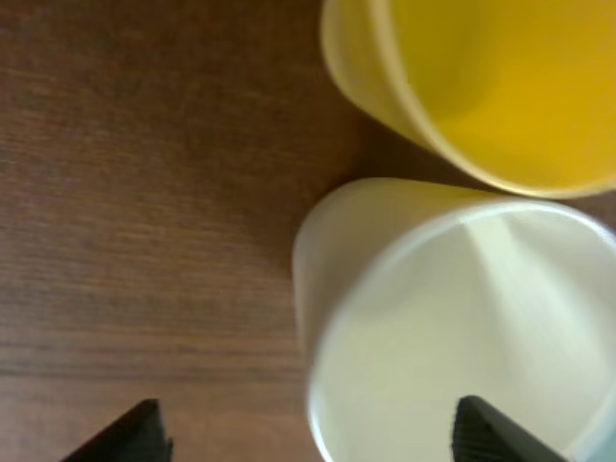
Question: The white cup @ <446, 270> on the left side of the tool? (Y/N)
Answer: N

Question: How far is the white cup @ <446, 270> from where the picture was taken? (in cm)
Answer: Along the camera's viewing axis, the white cup @ <446, 270> is 16.9 cm out.

